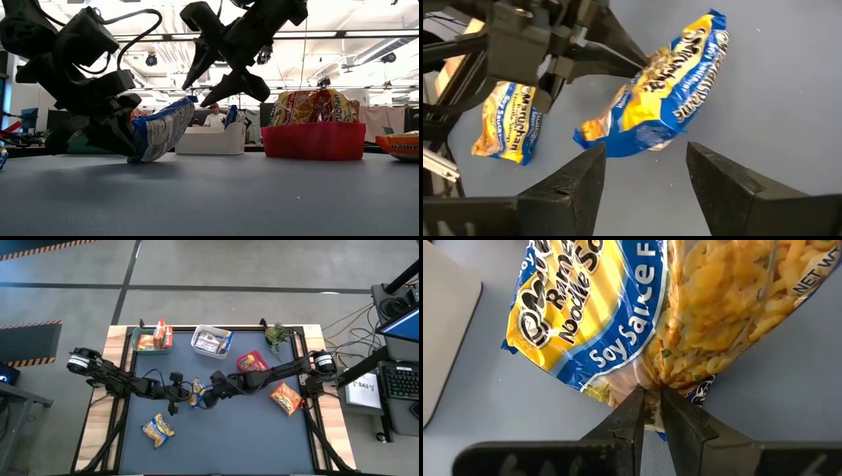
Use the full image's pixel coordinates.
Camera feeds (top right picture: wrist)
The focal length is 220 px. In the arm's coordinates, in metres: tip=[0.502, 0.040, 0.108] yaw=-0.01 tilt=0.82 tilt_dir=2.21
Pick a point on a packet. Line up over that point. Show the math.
Packet: pixel (665, 85)
Going straight down, the gripper lands at: (702, 163)
Offset right in the picture ~ 0.005 m, ignoring height (the point only appears left of the landing spot because of the viewpoint)
Offset up in the picture ~ 0.042 m
Picture right, in the arm's axes = (cos(yaw), sin(yaw)) = (cos(-0.01), sin(-0.01)) = (1.000, -0.010)
Picture up, in the arm's axes = (-sin(yaw), cos(yaw)) = (0.010, 1.000)
Move = offset right * picture right + offset up * picture up = 0.005 * (1.000, -0.010) + 0.042 * (0.010, 1.000) = (0.005, 0.042) m
Target = tip + move = (0.502, 0.040) + (0.005, 0.042) = (0.507, 0.082) m
Distance to move = sqrt(0.005**2 + 0.042**2) = 0.042 m
Lined up to begin with (within 0.02 m)? 0.042 >= 0.02, so no
